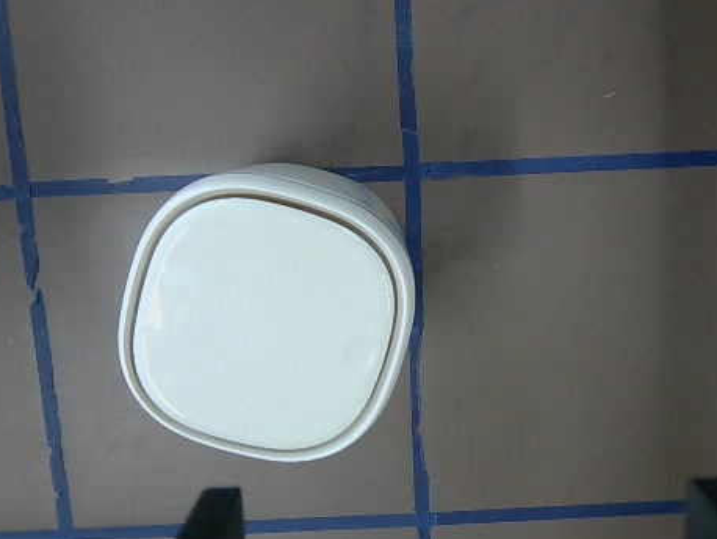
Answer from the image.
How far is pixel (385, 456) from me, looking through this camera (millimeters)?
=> Approx. 497 mm
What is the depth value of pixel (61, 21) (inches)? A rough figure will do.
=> Approx. 17 in
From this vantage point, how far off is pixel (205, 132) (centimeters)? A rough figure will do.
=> Approx. 45 cm
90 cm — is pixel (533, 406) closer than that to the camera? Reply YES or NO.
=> YES
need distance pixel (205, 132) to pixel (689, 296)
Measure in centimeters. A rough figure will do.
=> Approx. 33 cm
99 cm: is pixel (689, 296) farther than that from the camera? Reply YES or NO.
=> NO
